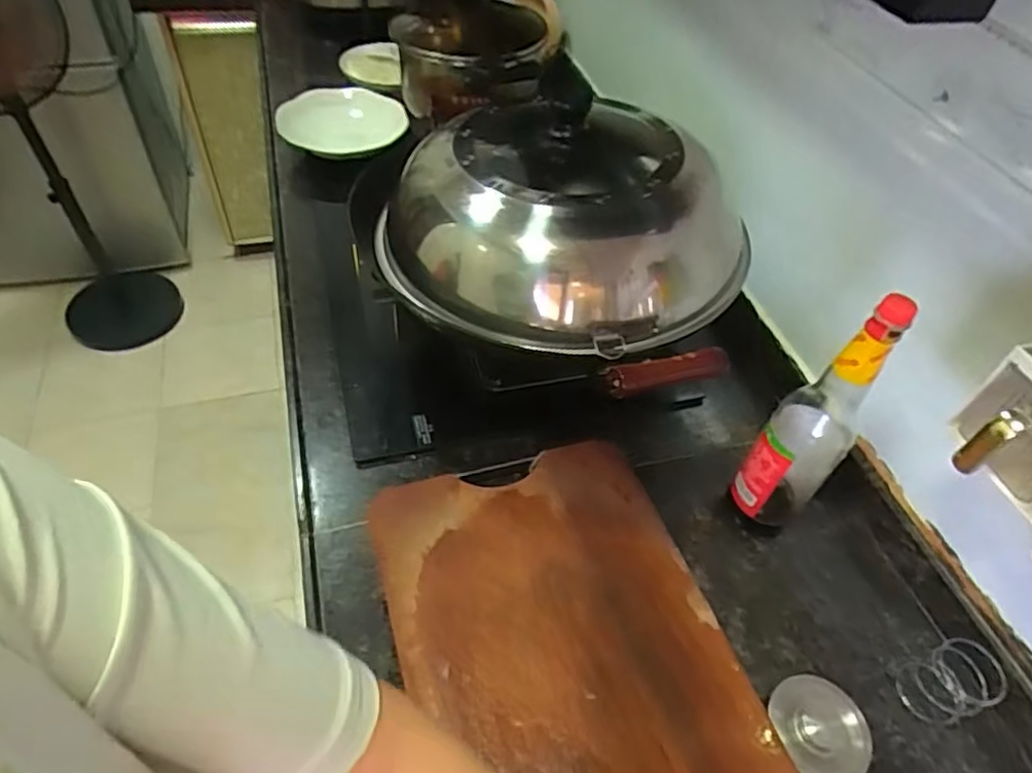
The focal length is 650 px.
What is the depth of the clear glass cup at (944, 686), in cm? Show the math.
Edges: (907, 709), (995, 657)
True span ≈ 8.8 cm
Span in pixels = √((995 - 907)² + (709 - 657)²) = 102 px
Distance = focal length · true span / span in pixels = 650 · 8.8 / 102 = 56.1 cm
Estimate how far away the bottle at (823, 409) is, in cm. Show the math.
Edges: (915, 300), (742, 514)
True span ≈ 24.3 cm
Span in pixels = √((915 - 742)² + (514 - 300)²) = 275 px
Distance = focal length · true span / span in pixels = 650 · 24.3 / 275 = 57.4 cm
